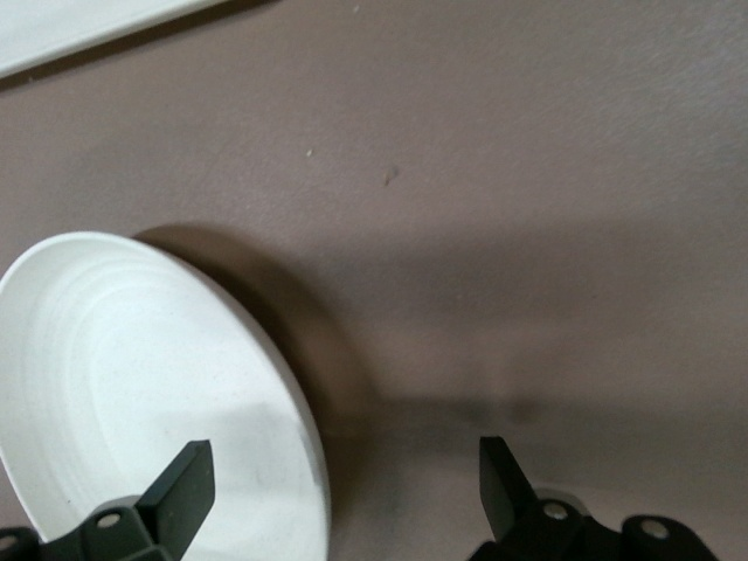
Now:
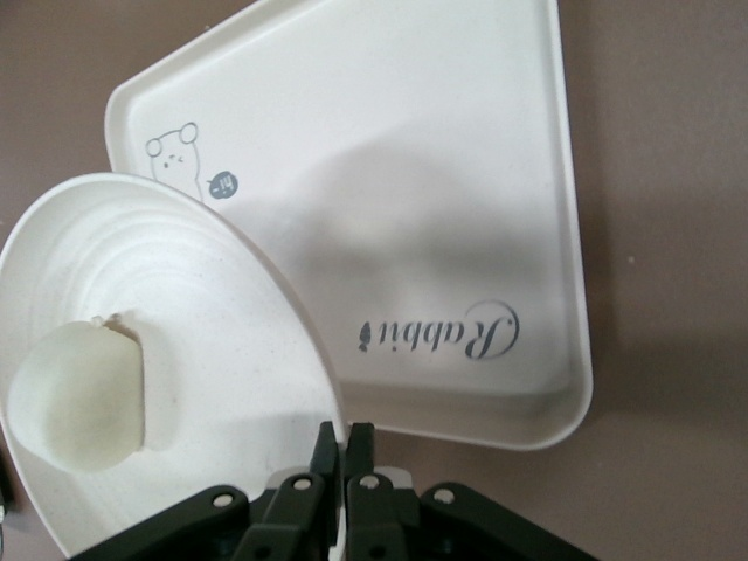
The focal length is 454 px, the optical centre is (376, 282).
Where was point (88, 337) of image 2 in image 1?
out of view
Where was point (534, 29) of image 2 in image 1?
out of view
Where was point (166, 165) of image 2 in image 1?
out of view
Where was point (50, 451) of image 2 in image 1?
out of view
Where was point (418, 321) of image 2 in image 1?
out of view
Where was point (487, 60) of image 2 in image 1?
out of view
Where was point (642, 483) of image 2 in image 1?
[405, 21]
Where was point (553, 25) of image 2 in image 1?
out of view
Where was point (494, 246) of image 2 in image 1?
out of view
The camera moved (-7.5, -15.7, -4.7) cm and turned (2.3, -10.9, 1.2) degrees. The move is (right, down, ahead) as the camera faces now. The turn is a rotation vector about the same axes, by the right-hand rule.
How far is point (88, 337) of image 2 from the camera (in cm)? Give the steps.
Match in image 1: out of view, so can't triangulate
Depth by eye ≈ 19.2 cm
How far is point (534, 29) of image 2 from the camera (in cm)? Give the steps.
Match in image 1: out of view, so can't triangulate
Depth by eye ≈ 17.0 cm
